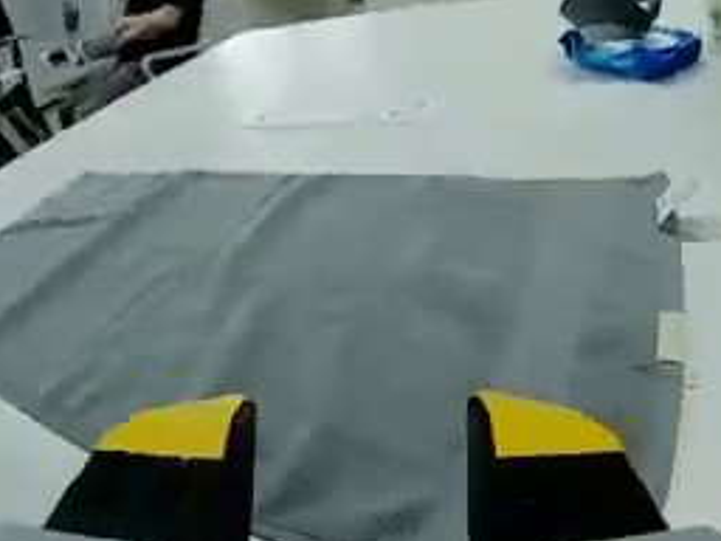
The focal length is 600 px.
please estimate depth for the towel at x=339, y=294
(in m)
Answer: Around 0.407 metres.
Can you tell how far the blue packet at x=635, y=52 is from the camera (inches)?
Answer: Around 22.6 inches.
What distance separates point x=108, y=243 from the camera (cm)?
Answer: Around 55.3 centimetres.
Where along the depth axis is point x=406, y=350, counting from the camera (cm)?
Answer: Around 34.8 centimetres.
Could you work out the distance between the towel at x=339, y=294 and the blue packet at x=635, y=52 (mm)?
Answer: Around 437 millimetres.
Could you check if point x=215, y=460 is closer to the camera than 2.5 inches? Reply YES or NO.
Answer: NO.
